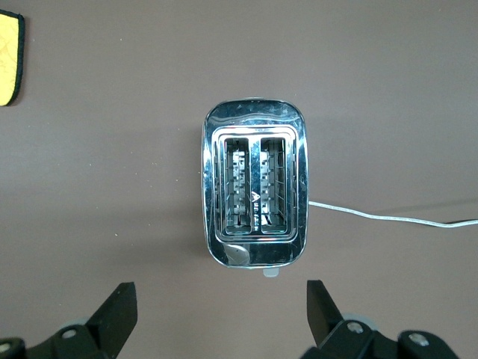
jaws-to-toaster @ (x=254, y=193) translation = Right by 33 millimeters, up by 11 millimeters and forward by 259 millimeters.
